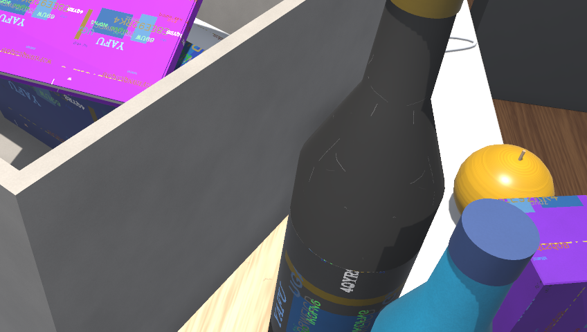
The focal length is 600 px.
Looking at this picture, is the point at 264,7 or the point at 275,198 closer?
the point at 275,198

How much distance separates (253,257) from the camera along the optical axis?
0.489 m

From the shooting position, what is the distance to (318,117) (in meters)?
0.472

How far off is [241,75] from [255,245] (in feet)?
0.642

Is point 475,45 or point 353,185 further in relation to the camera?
point 475,45

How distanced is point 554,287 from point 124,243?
0.809ft

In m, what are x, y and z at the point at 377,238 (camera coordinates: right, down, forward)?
(0.040, 0.035, 0.288)

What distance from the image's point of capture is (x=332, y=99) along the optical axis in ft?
1.573

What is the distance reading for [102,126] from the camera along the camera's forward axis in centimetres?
25.8

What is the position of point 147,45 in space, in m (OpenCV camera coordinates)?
(-0.090, -0.074, 0.371)

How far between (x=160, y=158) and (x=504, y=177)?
30.3cm

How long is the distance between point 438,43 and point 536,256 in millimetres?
184

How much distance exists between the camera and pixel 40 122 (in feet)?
1.677

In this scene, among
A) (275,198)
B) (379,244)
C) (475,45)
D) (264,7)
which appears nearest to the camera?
(379,244)

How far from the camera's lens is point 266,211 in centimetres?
47.3

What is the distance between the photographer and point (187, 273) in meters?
0.399

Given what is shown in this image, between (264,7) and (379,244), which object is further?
(264,7)

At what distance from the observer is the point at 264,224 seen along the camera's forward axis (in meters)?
0.484

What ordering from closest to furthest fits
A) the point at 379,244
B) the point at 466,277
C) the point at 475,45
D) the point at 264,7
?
the point at 466,277 < the point at 379,244 < the point at 264,7 < the point at 475,45

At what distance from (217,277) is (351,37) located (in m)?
0.205

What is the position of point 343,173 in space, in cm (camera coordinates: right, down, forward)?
(2.3, 0.3, 27.8)

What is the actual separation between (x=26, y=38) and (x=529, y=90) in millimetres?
1857

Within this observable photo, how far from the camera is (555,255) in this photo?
0.367 m
